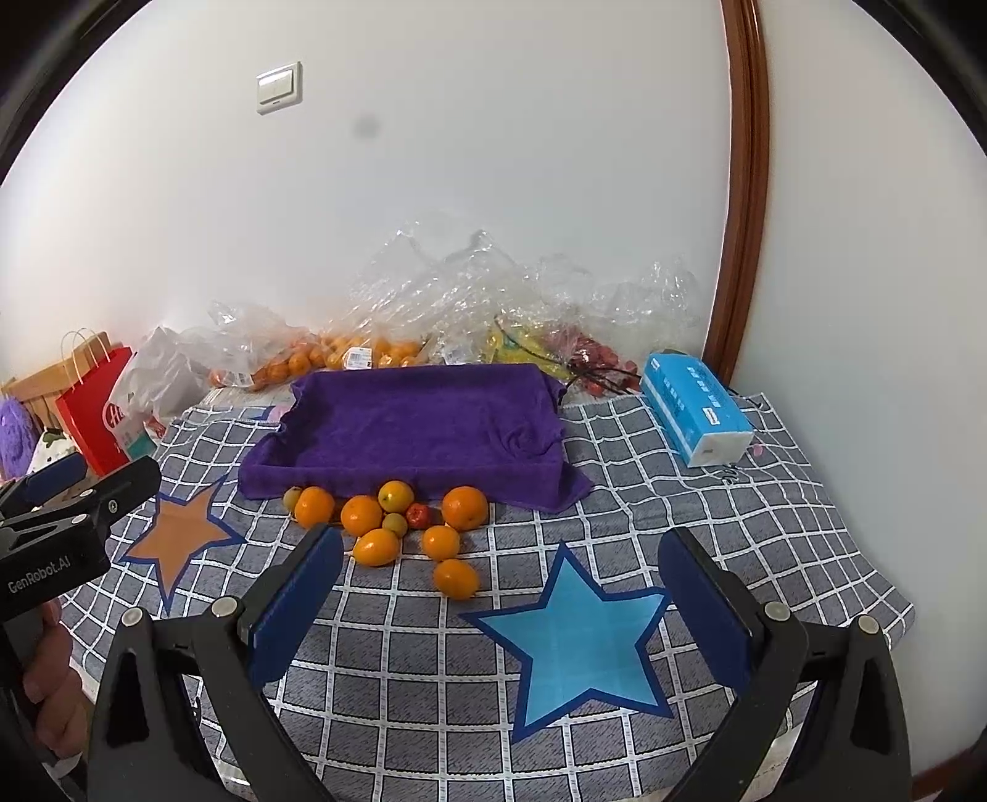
Hit the blue tissue box at (707, 427) from its right side, as seen in the image: would it move toward the picture's middle?

yes

In the sentence 'the biggest orange at (464, 505) is ___ than the blue tissue box at (707, 427)', which word makes the sentence false, bigger or smaller?

bigger

With scissors working down from the picture's top, which of the biggest orange at (464, 505) or the blue star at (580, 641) do they reach first?

the biggest orange

For a product photo, which of the blue tissue box at (707, 427) or the biggest orange at (464, 505) would need the bigger light tent?

the blue tissue box

